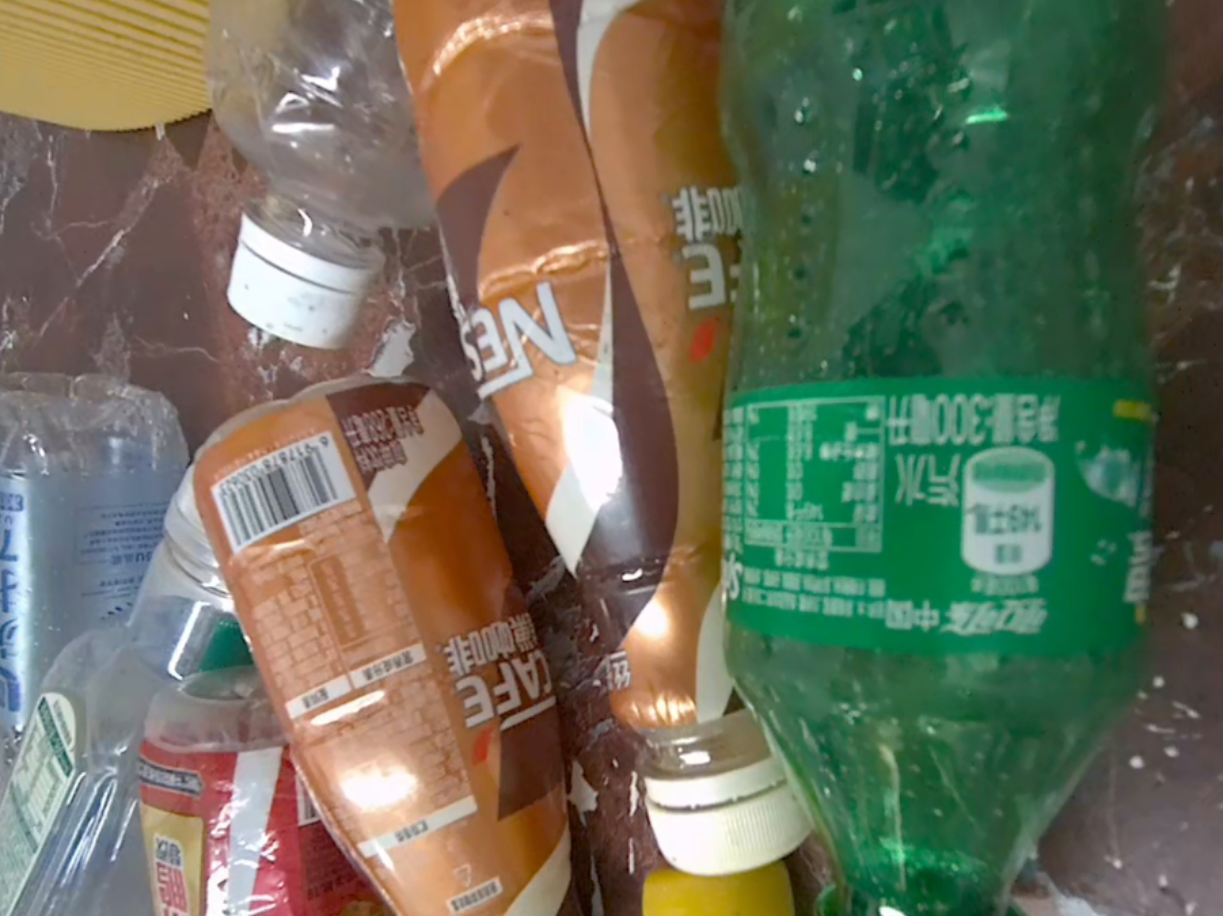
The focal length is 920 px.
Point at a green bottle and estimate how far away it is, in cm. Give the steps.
Location: (946, 15)
Edges: (726, 435), (1151, 443)
Size in pixels = sqrt((1151 - 726)**2 + (443 - 435)**2) = 425 px
True size ~ 5.5 cm
Depth = focal length * true size / size in pixels = 920 * 5.5 / 425 = 11.9 cm
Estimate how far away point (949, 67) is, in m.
0.11
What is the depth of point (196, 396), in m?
0.32
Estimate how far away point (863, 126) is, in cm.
11.5
